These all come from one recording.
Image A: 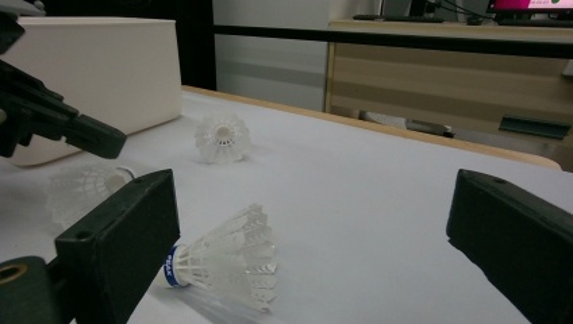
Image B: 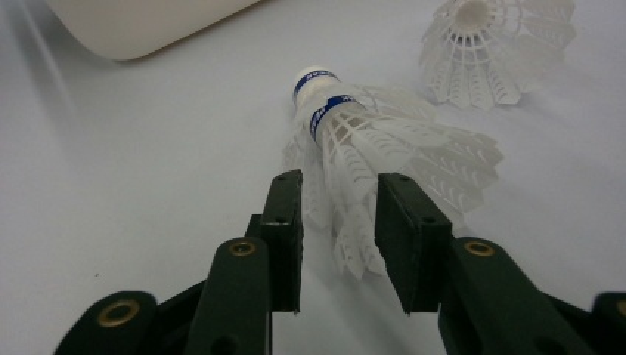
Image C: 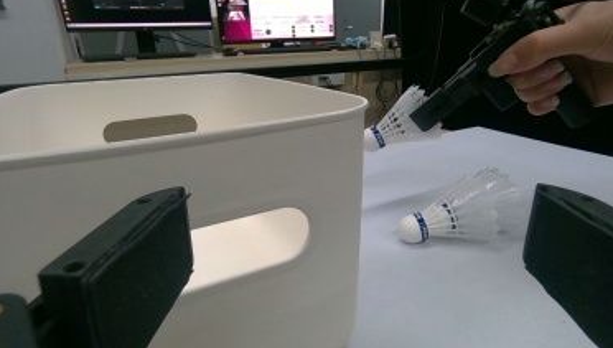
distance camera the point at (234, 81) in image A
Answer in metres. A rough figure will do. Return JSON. {"answer_m": 1.8}
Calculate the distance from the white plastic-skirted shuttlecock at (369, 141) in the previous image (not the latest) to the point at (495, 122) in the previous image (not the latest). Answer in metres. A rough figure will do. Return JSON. {"answer_m": 0.1}
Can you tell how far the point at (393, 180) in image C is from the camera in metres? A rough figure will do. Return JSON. {"answer_m": 0.5}
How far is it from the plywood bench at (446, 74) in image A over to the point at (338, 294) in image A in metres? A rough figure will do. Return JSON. {"answer_m": 1.3}
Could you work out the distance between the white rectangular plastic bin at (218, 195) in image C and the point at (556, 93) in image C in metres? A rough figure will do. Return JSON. {"answer_m": 0.3}
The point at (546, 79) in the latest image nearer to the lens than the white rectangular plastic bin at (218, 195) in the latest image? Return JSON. {"answer": false}
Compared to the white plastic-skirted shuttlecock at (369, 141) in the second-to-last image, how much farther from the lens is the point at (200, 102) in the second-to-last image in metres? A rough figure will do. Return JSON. {"answer_m": 0.1}
